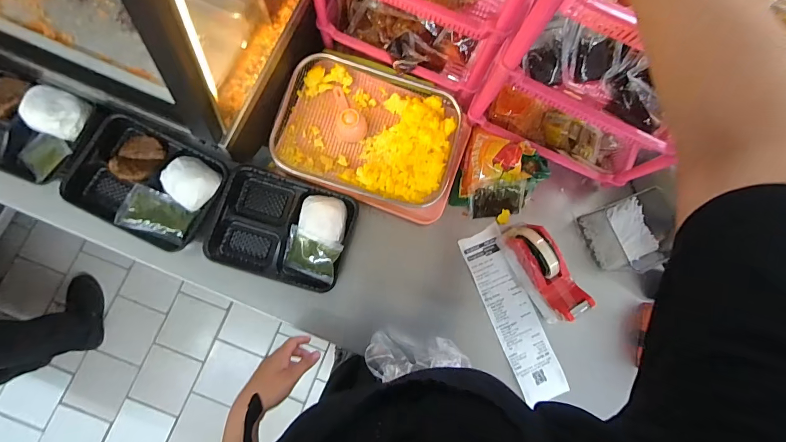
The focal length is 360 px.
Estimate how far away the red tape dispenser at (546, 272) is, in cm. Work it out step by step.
Opposite edges: (512, 224), (575, 319)
Physical size ≈ 18.3 cm
Apparent size = √((575 - 512)² + (319 - 224)²) = 114 px
Distance from the camera = focal length × physical size / apparent size = 360 × 18.3 / 114 = 57.8 cm
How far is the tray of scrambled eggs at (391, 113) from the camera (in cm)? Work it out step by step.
Opposite edges: (283, 101), (451, 157)
Physical size ≈ 30.3 cm
Apparent size = √((451 - 283)² + (157 - 101)²) = 177 px
Distance from the camera = focal length × physical size / apparent size = 360 × 30.3 / 177 = 61.6 cm
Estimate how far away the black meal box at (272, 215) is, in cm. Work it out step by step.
Opposite edges: (217, 206), (346, 248)
Physical size ≈ 21.9 cm
Apparent size = √((346 - 217)² + (248 - 206)²) = 136 px
Distance from the camera = focal length × physical size / apparent size = 360 × 21.9 / 136 = 58.0 cm
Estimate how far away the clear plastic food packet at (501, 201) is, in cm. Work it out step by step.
Opposite edges: (469, 201), (525, 195)
Physical size ≈ 9.7 cm
Apparent size = √((525 - 469)² + (201 - 195)²) = 56 px
Distance from the camera = focal length × physical size / apparent size = 360 × 9.7 / 56 = 62.4 cm
